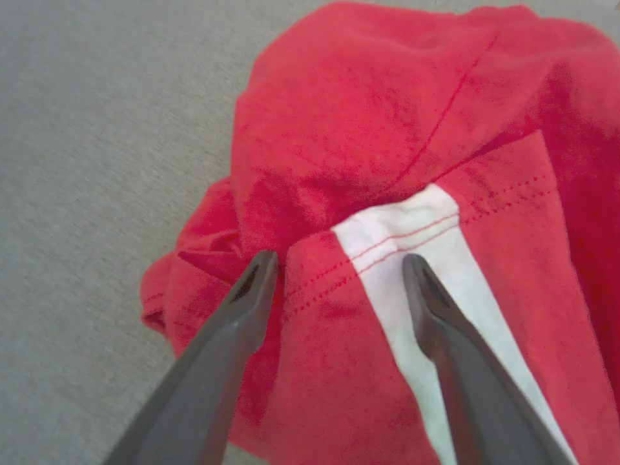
Ranking the spot at pixel 139,247 and the spot at pixel 490,170 by depth, the farther comes out as the spot at pixel 139,247.
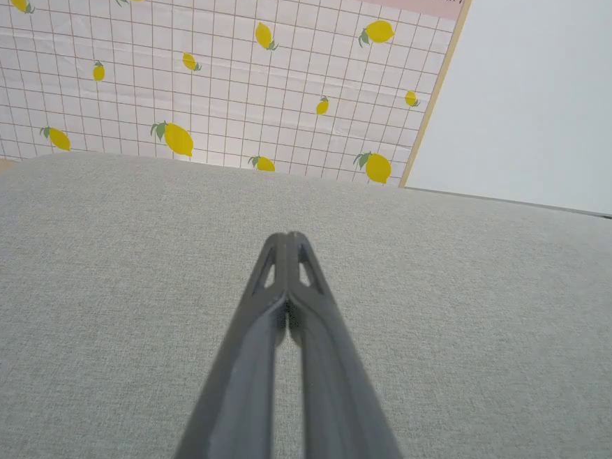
Ranking the spot at pixel 527,6 and the spot at pixel 289,39 by depth, the farther comes out as the spot at pixel 527,6.
